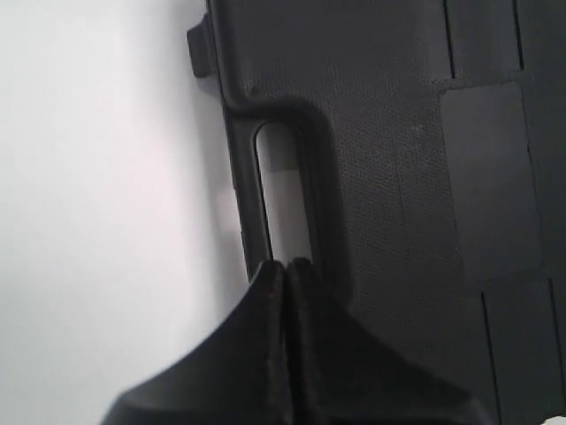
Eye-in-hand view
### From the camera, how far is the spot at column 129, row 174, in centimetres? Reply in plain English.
About 24.4 centimetres.

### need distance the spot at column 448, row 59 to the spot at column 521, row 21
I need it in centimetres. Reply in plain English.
Just about 5.1 centimetres.

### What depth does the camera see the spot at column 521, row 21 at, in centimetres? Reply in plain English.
Estimated at 23.3 centimetres.

